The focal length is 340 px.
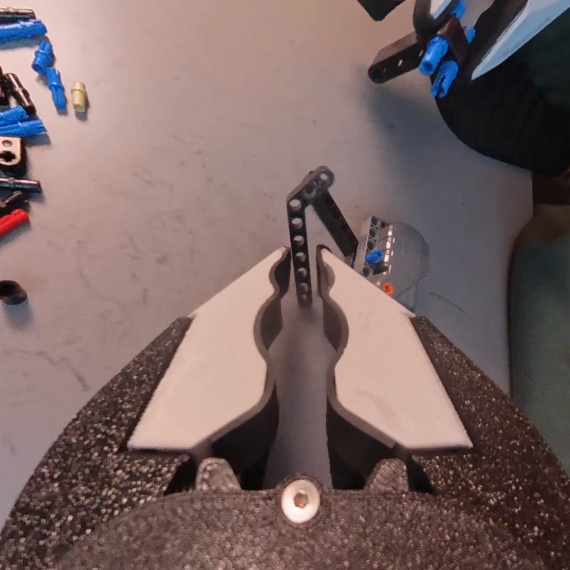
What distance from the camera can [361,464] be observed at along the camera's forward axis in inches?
2.85

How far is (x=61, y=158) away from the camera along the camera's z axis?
14.9cm

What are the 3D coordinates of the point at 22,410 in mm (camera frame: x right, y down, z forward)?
(-88, 43, 121)

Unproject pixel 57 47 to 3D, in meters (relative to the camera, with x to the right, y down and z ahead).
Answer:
(-0.101, -0.106, 0.162)

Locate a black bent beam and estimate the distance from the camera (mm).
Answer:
[301,235], 142 mm

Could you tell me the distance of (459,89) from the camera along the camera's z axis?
259 millimetres

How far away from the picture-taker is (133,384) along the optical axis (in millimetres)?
78

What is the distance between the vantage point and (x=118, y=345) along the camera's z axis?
0.449 ft

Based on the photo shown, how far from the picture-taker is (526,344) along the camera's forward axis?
0.708 feet

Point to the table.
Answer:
(191, 84)

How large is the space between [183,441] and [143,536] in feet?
0.06

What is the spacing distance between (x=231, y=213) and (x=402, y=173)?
0.13 meters

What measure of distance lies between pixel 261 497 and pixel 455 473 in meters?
0.03

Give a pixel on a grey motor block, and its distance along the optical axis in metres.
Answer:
(390, 257), 0.169 metres

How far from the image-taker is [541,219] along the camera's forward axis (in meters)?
0.27

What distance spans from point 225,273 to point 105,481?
0.11m

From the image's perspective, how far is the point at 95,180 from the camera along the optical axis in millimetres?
152
